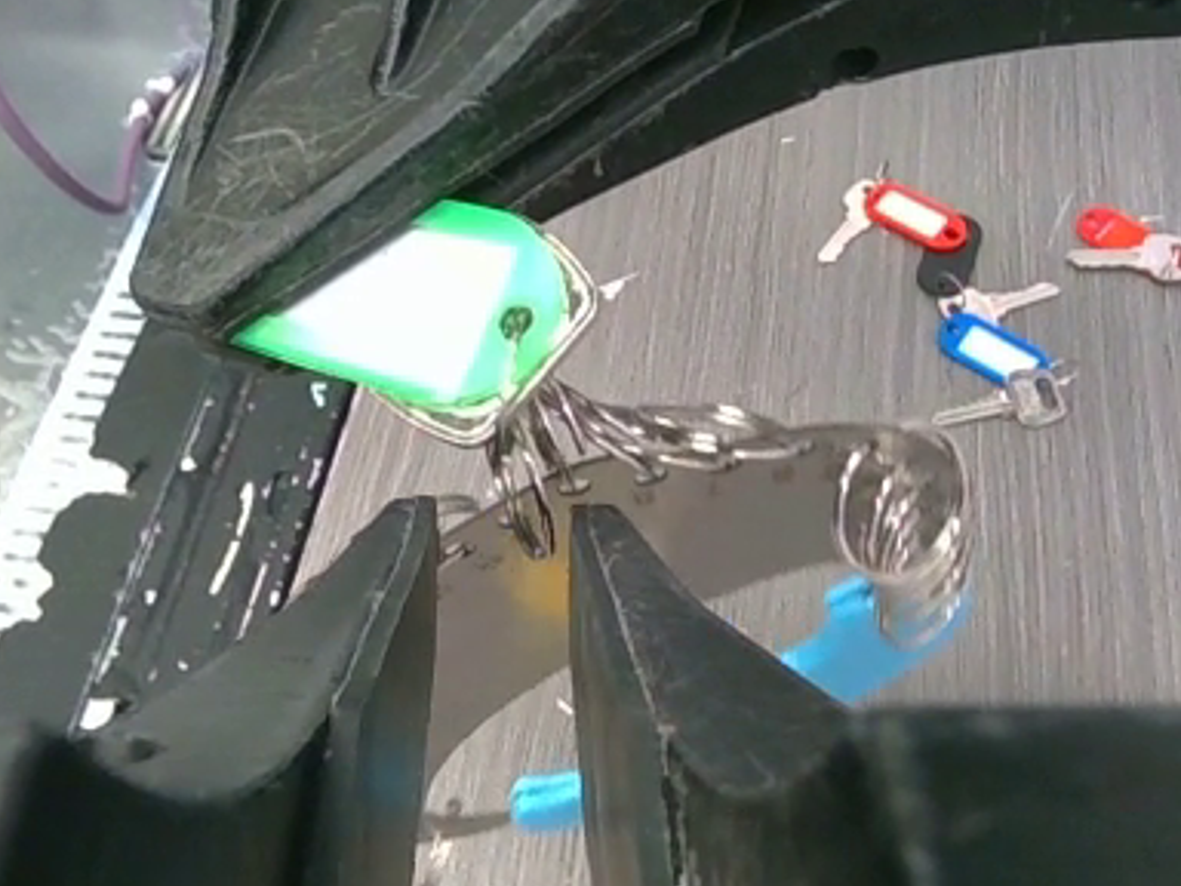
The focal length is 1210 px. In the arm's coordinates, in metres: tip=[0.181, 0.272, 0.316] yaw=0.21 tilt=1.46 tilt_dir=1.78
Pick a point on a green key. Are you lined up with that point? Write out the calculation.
Green key: pixel (422, 312)
Where the gripper would land, going straight down: (501, 527)
Error right in the picture ≈ -0.007 m
Error up in the picture ≈ 0.008 m
Picture right, in the arm's axes = (cos(yaw), sin(yaw)) = (cos(0.21), sin(0.21)) = (0.978, 0.208)
Picture up, in the arm's axes = (-sin(yaw), cos(yaw)) = (-0.208, 0.978)
Move = error right × picture right + error up × picture up = -0.007 × (0.978, 0.208) + 0.008 × (-0.208, 0.978) = (-0.009, 0.006) m
Target = tip + move = (0.181, 0.272) + (-0.009, 0.006) = (0.172, 0.278) m
Distance to move = √((-0.009)² + 0.006²) = 0.011 m
Lined up (within 0.02 m)? 0.011 < 0.02, so yes
